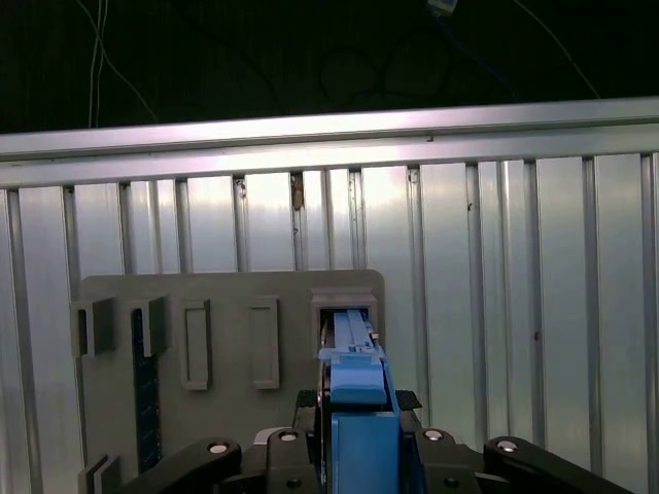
**Distance between point (577,133) and point (479,89) please
(in centimeters) Round it. Leave out the unit.**
89

**Which one's nearer, point (507,203) or point (279,39)?**
point (507,203)

**I'd like the distance from the camera to point (577,133). (in centimeters) Round it. Leave out the unit.**
28

**Range to point (479,89)? (in centimeters) Round it. Leave out the unit.**
106

**Is it the case that point (598,180) lies farther from the camera than point (512,43)? (yes/no)**
No.

**What is the distance between point (512,43) and point (507,203), measured point to point? (in centimeters) Round it. Leave out the unit.**
101

**Distance of point (480,243) from the lens? (in centimeters) Round it. Leave out the unit.**
28

